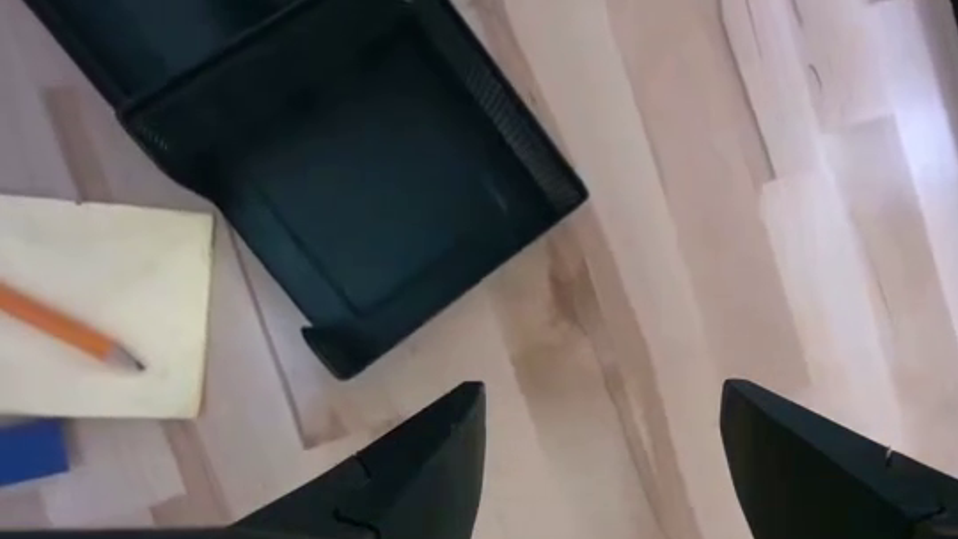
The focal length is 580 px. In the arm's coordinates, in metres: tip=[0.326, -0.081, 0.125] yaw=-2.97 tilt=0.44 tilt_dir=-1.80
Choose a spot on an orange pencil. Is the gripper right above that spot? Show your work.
Orange pencil: pixel (116, 353)
Spot straight below the gripper: (528, 370)
Gap right in the image ≈ -0.151 m
Gap up in the image ≈ 0.007 m
Image right, in the arm's axes = (cos(yaw), sin(yaw)) = (cos(-2.97), sin(-2.97)) = (-0.985, -0.171)
Image up, in the arm's axes = (-sin(yaw), cos(yaw)) = (0.171, -0.985)
Move = gap right × image right + gap up × image up = -0.151 × (-0.985, -0.171) + 0.007 × (0.171, -0.985) = (0.150, 0.019) m
New position = tip + move = (0.326, -0.081) + (0.150, 0.019) = (0.476, -0.062) m
Length of the move = √(0.150² + 0.019²) = 0.151 m
Lined up (within 0.02 m)? 0.151 ≥ 0.02, so no
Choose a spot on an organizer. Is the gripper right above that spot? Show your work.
Organizer: pixel (325, 109)
Spot straight below the gripper: (528, 370)
Gap right in the image ≈ -0.082 m
Gap up in the image ≈ 0.103 m
Image right, in the arm's axes = (cos(yaw), sin(yaw)) = (cos(-2.97), sin(-2.97)) = (-0.985, -0.171)
Image up, in the arm's axes = (-sin(yaw), cos(yaw)) = (0.171, -0.985)
Move = gap right × image right + gap up × image up = -0.082 × (-0.985, -0.171) + 0.103 × (0.171, -0.985) = (0.098, -0.087) m
New position = tip + move = (0.326, -0.081) + (0.098, -0.087) = (0.424, -0.168) m
Length of the move = √(0.098² + (-0.087)²) = 0.131 m
Lined up (within 0.02 m)? 0.131 ≥ 0.02, so no
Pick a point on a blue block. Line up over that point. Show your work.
Blue block: pixel (29, 442)
Spot straight below the gripper: (528, 370)
Gap right in the image ≈ -0.177 m
Gap up in the image ≈ -0.024 m
Image right, in the arm's axes = (cos(yaw), sin(yaw)) = (cos(-2.97), sin(-2.97)) = (-0.985, -0.171)
Image up, in the arm's axes = (-sin(yaw), cos(yaw)) = (0.171, -0.985)
Move = gap right × image right + gap up × image up = -0.177 × (-0.985, -0.171) + (-0.024) × (0.171, -0.985) = (0.170, 0.054) m
New position = tip + move = (0.326, -0.081) + (0.170, 0.054) = (0.496, -0.027) m
Length of the move = √(0.170² + 0.054²) = 0.178 m
Lined up to begin with (within 0.02 m)? 0.178 ≥ 0.02, so no
